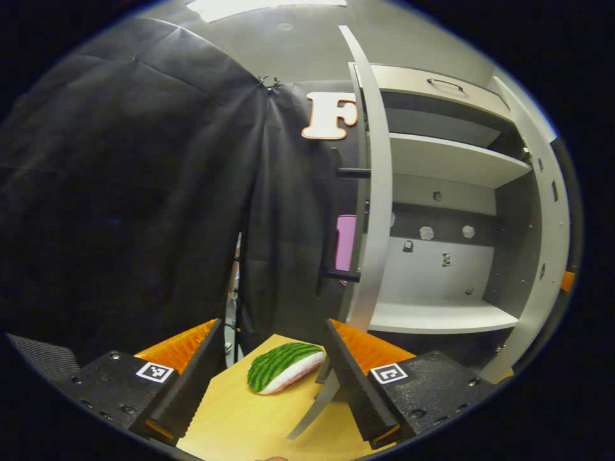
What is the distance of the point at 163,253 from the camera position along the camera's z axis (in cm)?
42.6

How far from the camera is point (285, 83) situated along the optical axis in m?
0.765

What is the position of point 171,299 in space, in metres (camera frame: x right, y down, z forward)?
(-0.371, 0.221, 0.448)

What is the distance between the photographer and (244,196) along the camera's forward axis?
655 mm

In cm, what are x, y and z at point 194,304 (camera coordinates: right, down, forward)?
(-33.9, 26.2, 52.1)

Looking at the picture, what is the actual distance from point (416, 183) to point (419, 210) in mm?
100

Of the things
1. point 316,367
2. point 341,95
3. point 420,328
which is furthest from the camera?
point 341,95

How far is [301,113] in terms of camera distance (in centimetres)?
73.5

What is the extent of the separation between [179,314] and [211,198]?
0.415 m

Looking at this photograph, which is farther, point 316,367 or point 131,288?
point 316,367

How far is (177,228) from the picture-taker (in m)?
0.463

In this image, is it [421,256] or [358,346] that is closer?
[358,346]

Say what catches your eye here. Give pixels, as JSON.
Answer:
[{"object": "shelves", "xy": [442, 314]}, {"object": "light wooden table", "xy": [243, 422]}]

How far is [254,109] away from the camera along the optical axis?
0.683 metres

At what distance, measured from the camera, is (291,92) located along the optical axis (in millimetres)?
752

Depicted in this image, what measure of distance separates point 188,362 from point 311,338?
2.529 ft

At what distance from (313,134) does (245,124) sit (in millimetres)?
259

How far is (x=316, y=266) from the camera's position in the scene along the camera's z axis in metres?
0.716
